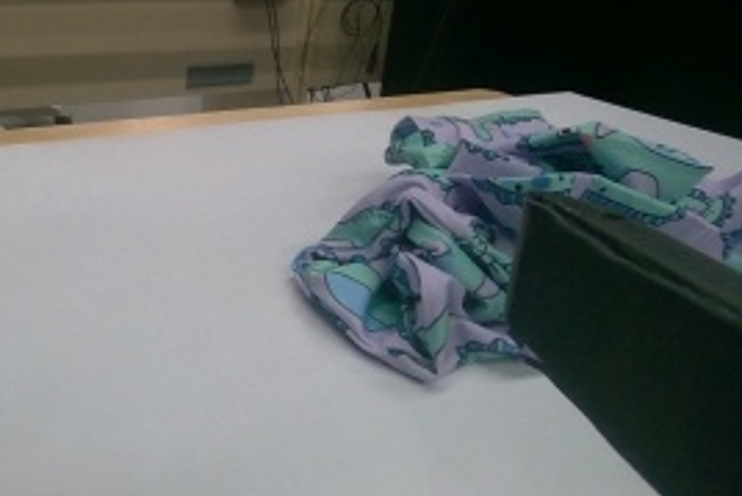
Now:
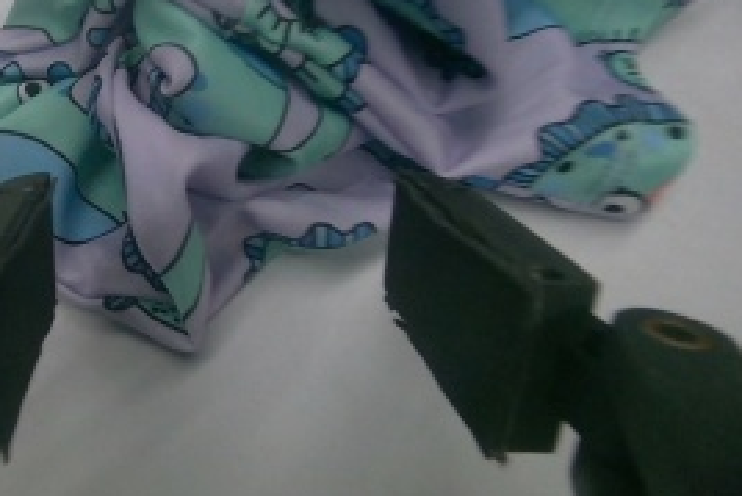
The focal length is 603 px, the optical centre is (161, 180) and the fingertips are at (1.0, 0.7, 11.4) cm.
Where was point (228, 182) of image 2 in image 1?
[458, 304]
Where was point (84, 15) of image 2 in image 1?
[379, 232]
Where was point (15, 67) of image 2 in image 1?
[332, 254]
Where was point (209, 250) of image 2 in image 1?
[447, 330]
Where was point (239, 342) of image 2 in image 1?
[456, 391]
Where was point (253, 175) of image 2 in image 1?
[467, 308]
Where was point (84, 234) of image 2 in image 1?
[371, 327]
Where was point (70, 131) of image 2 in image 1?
[370, 278]
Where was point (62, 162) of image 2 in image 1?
[366, 289]
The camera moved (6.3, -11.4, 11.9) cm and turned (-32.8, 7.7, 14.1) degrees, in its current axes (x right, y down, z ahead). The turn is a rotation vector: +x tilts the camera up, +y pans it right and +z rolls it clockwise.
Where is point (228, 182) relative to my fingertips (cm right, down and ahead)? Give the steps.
Match in image 1: (458, 304)
Lens distortion: small
Corrected for the turn = (458, 304) rotated by (32.8, -7.7, -14.1) degrees = (359, -119)
Shift in y = -119 - 182 = -301 px
Pixels from centre = -119 - 180 = -299 px
Depth = (focal length * move down - pixels from centre * move ahead) / shift = (603 * (-11.4) - (-299) * 11.9) / (-301) = (-6874.2 - (-3558.1)) / (-301) = -3316.1 / (-301) = 11.0 cm
Right of the camera = (x - centre x) * depth / focal length = (228 - 161) * 11.0 / 603 = 1.2 cm
Down from the camera = (y - centre y) * depth / focal length = (182 - 180) * 11.0 / 603 = 0.0 cm
Offset = (right, down, depth) - fingertips = (1.2, 0.0, 11.0) - (1.0, 0.7, 11.4) = (0.2, -0.7, -0.4) cm
If I closed now, would that point be between the fingertips? yes
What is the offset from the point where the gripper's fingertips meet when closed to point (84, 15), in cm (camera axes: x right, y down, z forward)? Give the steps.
Match in image 1: (379, 232)
Lens distortion: small
Corrected for the turn = (379, 232) rotated by (32.8, -7.7, -14.1) degrees = (275, -185)
Shift in y = -185 - 15 = -200 px
Pixels from centre = -185 - 180 = -365 px
Depth = (focal length * move down - pixels from centre * move ahead) / shift = (603 * (-11.4) - (-365) * 11.9) / (-200) = (-6874.2 - (-4343.5)) / (-200) = -2530.7 / (-200) = 12.7 cm
Right of the camera = (x - centre x) * depth / focal length = (84 - 161) * 12.7 / 603 = -1.6 cm
Down from the camera = (y - centre y) * depth / focal length = (15 - 180) * 12.7 / 603 = -3.5 cm
Offset = (right, down, depth) - fingertips = (-1.6, -3.5, 12.7) - (1.0, 0.7, 11.4) = (-2.6, -4.2, 1.3) cm
If I closed now, would that point be between the fingertips? no
